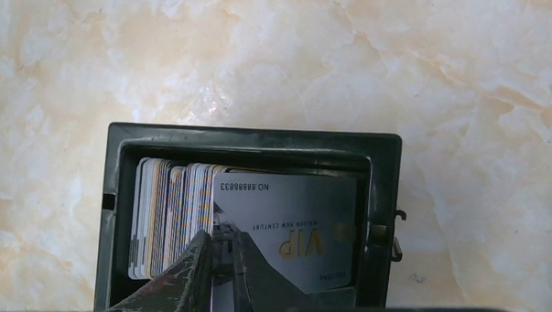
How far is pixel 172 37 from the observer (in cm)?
25.1

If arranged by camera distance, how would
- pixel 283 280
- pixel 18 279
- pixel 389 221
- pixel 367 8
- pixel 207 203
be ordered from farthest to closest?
pixel 18 279, pixel 367 8, pixel 207 203, pixel 389 221, pixel 283 280

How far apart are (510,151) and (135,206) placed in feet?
0.587

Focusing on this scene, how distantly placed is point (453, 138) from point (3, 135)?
1.000 feet

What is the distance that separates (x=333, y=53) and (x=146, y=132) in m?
0.115

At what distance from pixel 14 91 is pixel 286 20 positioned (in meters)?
0.210

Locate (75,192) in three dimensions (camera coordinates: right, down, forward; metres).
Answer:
(-0.140, 0.025, 0.262)

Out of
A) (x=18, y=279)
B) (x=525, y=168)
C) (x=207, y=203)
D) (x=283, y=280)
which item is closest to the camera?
(x=283, y=280)

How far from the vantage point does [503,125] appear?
0.667 ft

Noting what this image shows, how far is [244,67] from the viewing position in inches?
9.36

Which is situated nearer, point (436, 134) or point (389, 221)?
point (389, 221)

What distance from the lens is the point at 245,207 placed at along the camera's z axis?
155mm

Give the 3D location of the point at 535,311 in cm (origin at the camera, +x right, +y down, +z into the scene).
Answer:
(12.2, 7.4, 19.3)

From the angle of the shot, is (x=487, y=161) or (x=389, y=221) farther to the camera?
(x=487, y=161)

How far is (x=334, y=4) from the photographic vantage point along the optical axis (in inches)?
8.97

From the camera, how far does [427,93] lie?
21.3cm

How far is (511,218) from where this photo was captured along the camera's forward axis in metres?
0.199

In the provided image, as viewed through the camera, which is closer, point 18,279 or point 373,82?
point 373,82

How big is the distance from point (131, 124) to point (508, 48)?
0.182m

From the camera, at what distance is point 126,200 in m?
0.169

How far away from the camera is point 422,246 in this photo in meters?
0.207

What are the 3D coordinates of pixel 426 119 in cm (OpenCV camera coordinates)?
(7.6, -1.8, 21.2)
